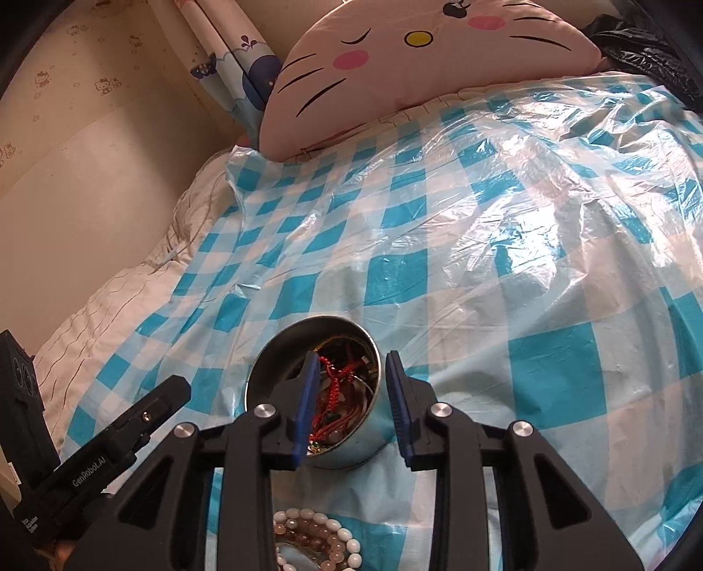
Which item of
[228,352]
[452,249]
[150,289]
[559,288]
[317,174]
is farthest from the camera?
[317,174]

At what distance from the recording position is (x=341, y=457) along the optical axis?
0.133 meters

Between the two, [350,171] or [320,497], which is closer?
[320,497]

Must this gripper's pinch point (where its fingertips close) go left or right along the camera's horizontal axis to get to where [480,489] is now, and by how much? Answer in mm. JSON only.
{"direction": "right", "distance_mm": 29}

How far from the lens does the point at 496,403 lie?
0.128m

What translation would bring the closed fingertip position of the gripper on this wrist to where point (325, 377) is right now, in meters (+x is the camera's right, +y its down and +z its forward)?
(-0.020, 0.019, 0.044)

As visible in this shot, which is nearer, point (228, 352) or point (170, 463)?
point (170, 463)

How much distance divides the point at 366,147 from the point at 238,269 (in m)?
0.415

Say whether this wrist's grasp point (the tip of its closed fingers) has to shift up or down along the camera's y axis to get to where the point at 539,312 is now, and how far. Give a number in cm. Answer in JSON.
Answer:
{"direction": "up", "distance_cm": 2.6}

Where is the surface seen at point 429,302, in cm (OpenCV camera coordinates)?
(5.7, 0.6, 19.9)

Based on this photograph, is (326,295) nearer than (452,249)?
No

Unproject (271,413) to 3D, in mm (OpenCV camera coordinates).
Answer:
(-26, 37, 76)

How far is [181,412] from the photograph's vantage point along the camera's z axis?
24.6cm

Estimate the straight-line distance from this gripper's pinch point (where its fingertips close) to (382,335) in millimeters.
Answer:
79

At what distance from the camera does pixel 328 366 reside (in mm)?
172

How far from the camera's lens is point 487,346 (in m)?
0.150

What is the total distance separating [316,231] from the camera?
1.276 ft

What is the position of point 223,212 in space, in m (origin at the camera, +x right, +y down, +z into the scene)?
(-0.314, -0.199, 0.578)

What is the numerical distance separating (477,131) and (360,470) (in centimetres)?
49.3

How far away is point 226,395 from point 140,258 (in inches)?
27.89

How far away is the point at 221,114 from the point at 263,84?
38.6cm

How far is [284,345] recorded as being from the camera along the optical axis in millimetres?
194

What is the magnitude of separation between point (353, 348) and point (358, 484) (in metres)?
0.091

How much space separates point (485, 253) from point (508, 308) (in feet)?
0.194

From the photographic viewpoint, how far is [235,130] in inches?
37.36

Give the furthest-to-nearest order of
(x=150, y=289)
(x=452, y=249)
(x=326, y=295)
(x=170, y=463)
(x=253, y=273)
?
(x=150, y=289), (x=253, y=273), (x=326, y=295), (x=452, y=249), (x=170, y=463)

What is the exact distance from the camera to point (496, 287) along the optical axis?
17.2 centimetres
